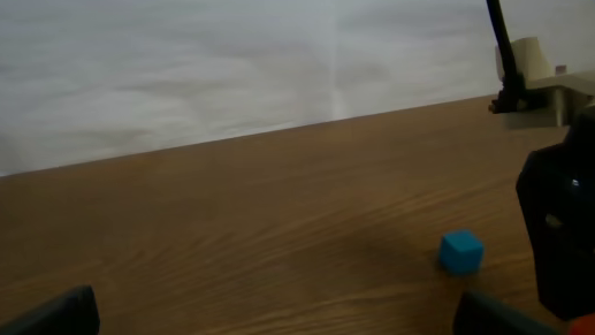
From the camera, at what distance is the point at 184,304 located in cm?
32.0

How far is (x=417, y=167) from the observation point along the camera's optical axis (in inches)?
20.45

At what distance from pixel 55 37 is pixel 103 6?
81mm

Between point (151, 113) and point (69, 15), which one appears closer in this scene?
point (69, 15)

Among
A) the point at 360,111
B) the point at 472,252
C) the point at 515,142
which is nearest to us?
the point at 472,252

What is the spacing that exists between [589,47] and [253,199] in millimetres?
753

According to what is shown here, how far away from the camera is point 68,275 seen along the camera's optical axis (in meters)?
0.356

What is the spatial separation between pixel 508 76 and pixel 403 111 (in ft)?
1.594

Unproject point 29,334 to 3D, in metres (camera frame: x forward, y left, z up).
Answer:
(0.069, 0.053, -0.033)

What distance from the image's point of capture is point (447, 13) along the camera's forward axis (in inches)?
25.77

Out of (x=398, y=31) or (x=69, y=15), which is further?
(x=398, y=31)

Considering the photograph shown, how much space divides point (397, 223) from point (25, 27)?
548 mm

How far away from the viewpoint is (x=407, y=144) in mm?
584

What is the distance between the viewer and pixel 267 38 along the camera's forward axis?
0.590 meters

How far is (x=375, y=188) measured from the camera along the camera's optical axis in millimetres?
479

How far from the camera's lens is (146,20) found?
0.528m

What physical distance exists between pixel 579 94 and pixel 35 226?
1.755ft

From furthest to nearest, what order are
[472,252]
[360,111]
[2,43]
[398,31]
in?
[360,111] → [398,31] → [2,43] → [472,252]

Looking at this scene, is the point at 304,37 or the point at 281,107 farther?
the point at 281,107

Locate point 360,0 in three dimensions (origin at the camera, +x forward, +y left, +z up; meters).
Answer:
(0.604, -0.099, 0.265)

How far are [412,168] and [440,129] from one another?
14.7 cm

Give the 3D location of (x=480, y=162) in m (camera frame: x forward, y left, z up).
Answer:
(0.521, -0.246, 0.006)

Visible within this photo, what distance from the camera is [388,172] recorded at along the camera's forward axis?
511 mm
